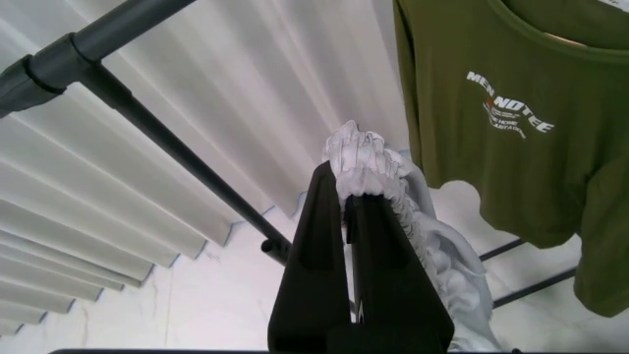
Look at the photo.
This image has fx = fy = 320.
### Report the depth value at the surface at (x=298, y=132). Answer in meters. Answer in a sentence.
In camera coordinates, the surface at (x=298, y=132) has a depth of 1.223 meters.

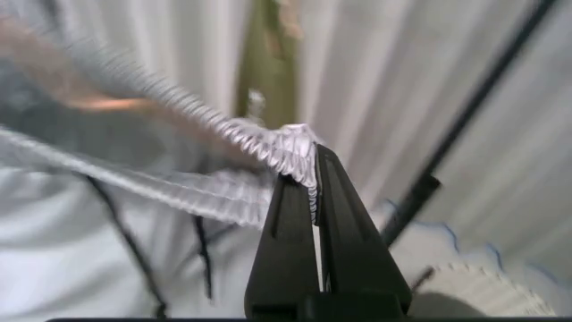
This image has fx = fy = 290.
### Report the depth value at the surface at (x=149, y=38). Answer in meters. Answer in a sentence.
In camera coordinates, the surface at (x=149, y=38) has a depth of 1.306 meters.

